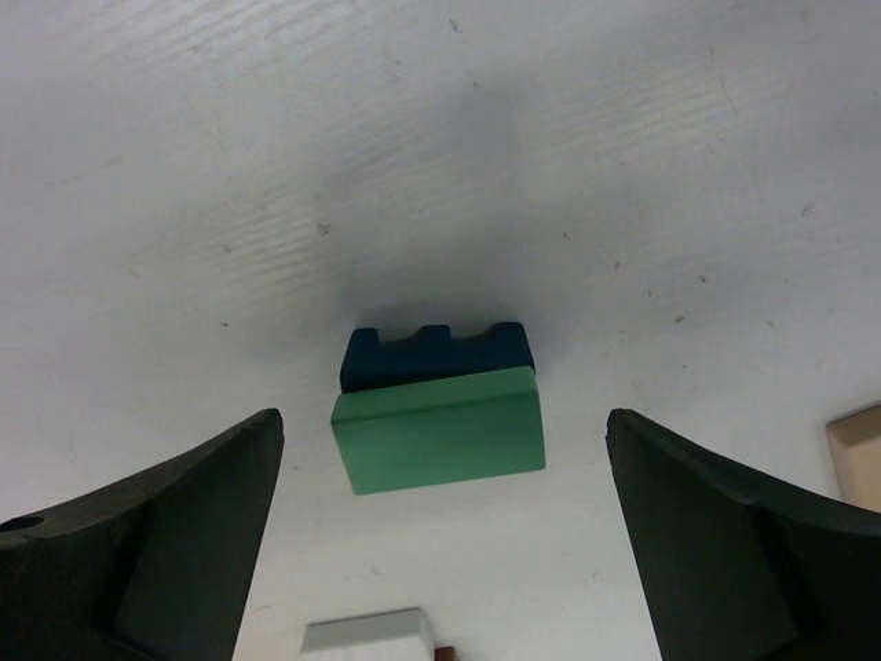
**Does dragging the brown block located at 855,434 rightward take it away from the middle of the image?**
yes

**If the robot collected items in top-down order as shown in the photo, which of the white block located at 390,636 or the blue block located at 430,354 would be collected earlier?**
the blue block

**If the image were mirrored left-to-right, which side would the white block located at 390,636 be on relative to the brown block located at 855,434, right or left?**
right

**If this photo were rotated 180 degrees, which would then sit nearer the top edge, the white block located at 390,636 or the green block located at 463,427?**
the white block

